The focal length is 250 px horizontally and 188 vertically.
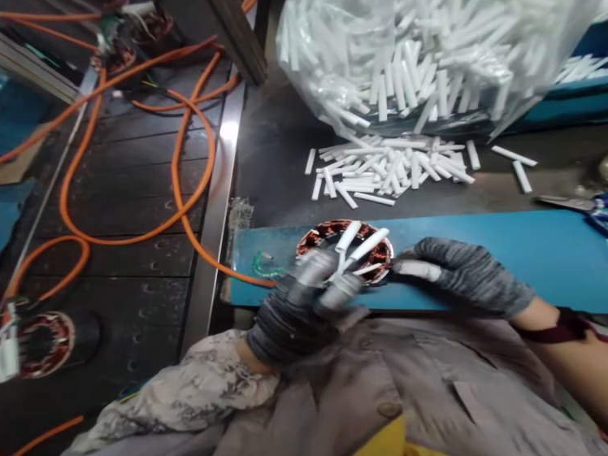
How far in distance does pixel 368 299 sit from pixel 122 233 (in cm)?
48.6

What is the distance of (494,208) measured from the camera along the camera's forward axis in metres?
0.341

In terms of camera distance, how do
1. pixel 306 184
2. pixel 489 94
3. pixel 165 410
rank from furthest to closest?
pixel 306 184 → pixel 489 94 → pixel 165 410

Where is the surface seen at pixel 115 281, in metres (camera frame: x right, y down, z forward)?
(-0.339, 0.128, 0.455)

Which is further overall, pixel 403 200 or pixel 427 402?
pixel 403 200

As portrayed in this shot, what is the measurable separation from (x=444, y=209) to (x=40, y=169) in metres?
0.901

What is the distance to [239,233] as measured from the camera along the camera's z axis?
41.5 cm

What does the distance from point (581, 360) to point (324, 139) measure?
0.472 m

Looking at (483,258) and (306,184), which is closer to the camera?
(483,258)

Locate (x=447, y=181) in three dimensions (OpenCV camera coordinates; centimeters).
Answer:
(20.5, -8.6, 36.6)

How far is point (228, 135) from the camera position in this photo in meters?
0.520

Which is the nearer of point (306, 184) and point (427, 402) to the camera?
point (427, 402)

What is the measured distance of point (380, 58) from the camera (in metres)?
0.299

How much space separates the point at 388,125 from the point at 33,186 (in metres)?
0.804

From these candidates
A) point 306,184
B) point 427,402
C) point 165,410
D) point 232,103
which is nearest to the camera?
point 427,402

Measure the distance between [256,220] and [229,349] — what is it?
0.241m

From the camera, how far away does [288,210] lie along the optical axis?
410 millimetres

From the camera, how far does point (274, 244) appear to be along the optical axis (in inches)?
15.40

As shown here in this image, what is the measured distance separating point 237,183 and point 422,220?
322mm

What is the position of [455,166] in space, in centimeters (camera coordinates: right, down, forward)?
(21.2, -11.3, 36.0)

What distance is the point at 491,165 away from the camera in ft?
1.194

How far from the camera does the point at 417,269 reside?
265mm

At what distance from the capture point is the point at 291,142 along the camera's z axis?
1.515 ft
